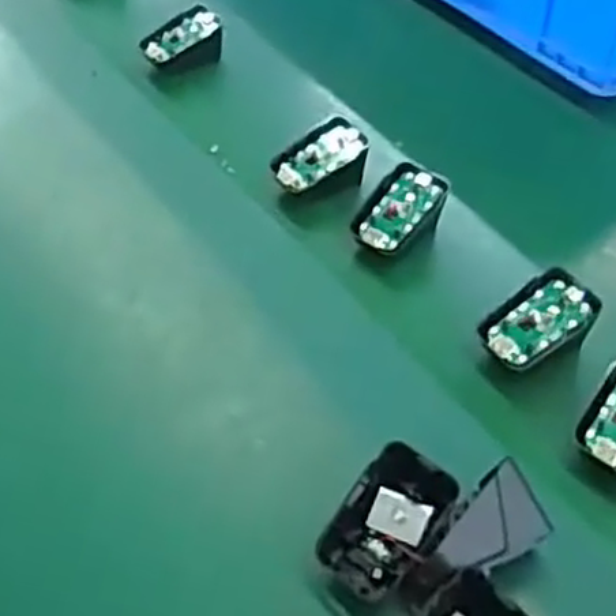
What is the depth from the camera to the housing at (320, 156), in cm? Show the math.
Edge pixels: (285, 192), (365, 134)
Real size across the view ≈ 7.1 cm
Size in the image = √((365 − 285)² + (192 − 134)²) = 99 px
Focal length ≈ 940 px
Depth = focal length × real size / size in the image = 940 × 7.1 / 99 = 67.4 cm
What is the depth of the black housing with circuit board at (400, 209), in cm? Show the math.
Edge pixels: (430, 171), (371, 252)
Real size across the view ≈ 6.9 cm
Size in the image = √((430 − 371)² + (252 − 171)²) = 100 px
Depth = focal length × real size / size in the image = 940 × 6.9 / 100 = 64.9 cm
